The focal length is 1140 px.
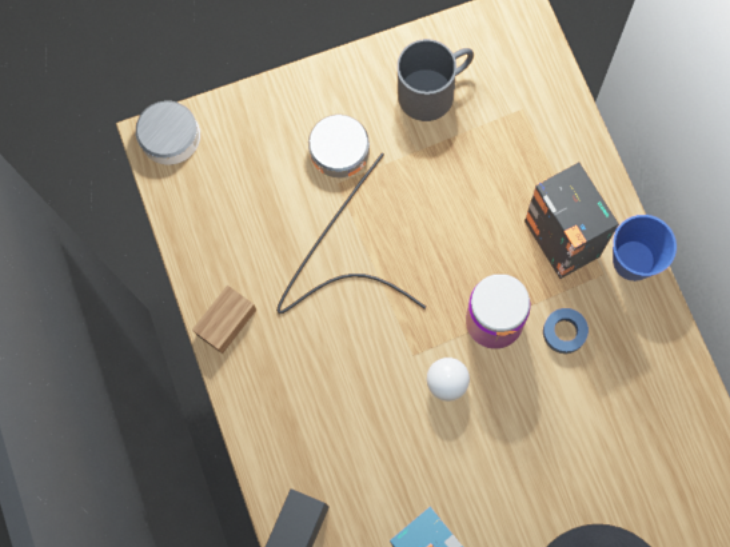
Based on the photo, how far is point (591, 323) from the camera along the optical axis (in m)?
1.533

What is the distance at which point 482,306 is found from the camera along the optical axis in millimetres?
1431

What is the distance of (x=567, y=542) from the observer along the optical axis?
4.737 feet

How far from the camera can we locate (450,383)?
4.801ft

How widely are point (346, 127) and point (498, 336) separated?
0.371 metres

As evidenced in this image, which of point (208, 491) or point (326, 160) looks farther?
point (208, 491)

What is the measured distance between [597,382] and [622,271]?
0.500ft

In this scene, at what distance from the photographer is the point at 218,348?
1.509 metres

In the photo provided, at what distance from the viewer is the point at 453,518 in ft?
4.830

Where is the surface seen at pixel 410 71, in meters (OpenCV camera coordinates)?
(0.065, -0.289, 1.625)

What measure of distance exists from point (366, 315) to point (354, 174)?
20.3 centimetres

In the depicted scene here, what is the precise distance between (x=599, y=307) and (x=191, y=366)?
1197mm

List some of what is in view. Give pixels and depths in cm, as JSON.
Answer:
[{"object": "box", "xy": [570, 220], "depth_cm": 141.4}, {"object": "mug", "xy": [429, 75], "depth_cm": 163.3}, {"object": "ball", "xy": [447, 379], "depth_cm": 146.3}]

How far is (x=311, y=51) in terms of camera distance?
8.815 feet

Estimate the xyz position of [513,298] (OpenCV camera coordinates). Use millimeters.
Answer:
(187, 31, 1432)

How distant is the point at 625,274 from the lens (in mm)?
1512
